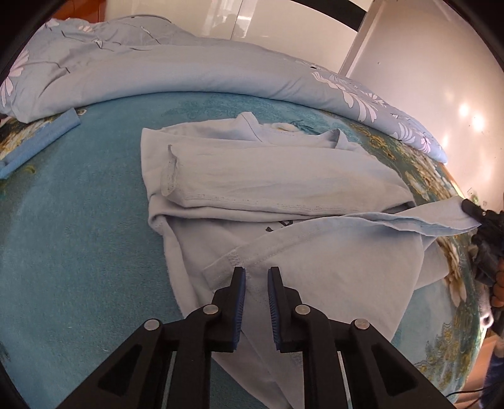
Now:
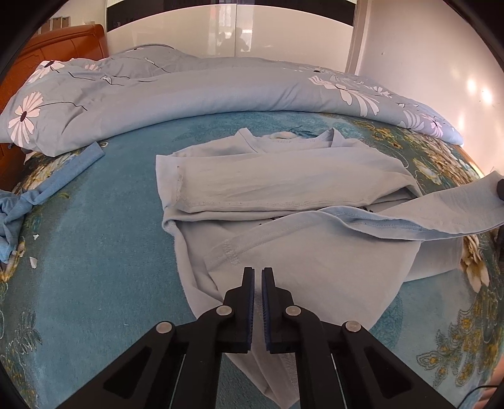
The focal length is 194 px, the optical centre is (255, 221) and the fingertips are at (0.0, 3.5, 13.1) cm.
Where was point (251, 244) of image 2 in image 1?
[263, 255]
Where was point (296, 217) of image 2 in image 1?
[314, 223]
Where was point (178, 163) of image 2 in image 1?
[169, 141]
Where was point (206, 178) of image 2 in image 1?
[206, 164]
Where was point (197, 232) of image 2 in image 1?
[192, 233]
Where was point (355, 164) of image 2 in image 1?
[360, 171]
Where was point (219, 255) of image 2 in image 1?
[226, 269]
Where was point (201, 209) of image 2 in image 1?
[200, 204]
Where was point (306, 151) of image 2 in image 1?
[314, 149]
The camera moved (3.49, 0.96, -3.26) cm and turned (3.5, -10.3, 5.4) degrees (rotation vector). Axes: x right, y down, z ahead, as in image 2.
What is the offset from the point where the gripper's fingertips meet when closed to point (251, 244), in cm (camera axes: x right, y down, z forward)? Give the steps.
In image 1: (263, 255)
Lens distortion: small
Corrected for the turn = (263, 255) rotated by (-3.5, 10.3, -5.4) degrees = (303, 266)
Disparity in x = 303 - 251 = 52 px
Pixels from centre = 303 - 255 = 48 px
Depth = (focal length * move right - pixels from centre * move ahead) / disparity = (194 * 3.49 - 48 * (-3.26)) / 52 = (677.06 - (-156.48)) / 52 = 833.54 / 52 = 16.0 cm
Right of the camera = (x - centre x) * depth / focal length = (251 - 255) * 16.0 / 194 = -0.3 cm
Down from the camera = (y - centre y) * depth / focal length = (244 - 221) * 16.0 / 194 = 1.9 cm
From the fingertips = (right, down, depth) - fingertips = (-0.3, 1.9, 16.0) - (0.0, 3.5, 13.1) = (-0.3, -1.6, 2.9) cm
If I closed now, would that point be between the fingertips? no
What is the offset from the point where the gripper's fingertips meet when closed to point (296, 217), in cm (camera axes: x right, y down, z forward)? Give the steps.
In image 1: (314, 223)
Lens distortion: small
Corrected for the turn = (314, 223) rotated by (-3.5, 10.3, -5.4) degrees = (355, 228)
Disparity in x = 355 - 296 = 59 px
Pixels from centre = 355 - 255 = 100 px
Depth = (focal length * move right - pixels from centre * move ahead) / disparity = (194 * 3.49 - 100 * (-3.26)) / 59 = (677.06 - (-326)) / 59 = 1003.06 / 59 = 17.0 cm
Right of the camera = (x - centre x) * depth / focal length = (296 - 255) * 17.0 / 194 = 3.6 cm
Down from the camera = (y - centre y) * depth / focal length = (217 - 221) * 17.0 / 194 = -0.4 cm
From the fingertips = (right, down, depth) - fingertips = (3.6, -0.4, 17.0) - (0.0, 3.5, 13.1) = (3.6, -3.9, 3.9) cm
If I closed now, would that point be between the fingertips? no
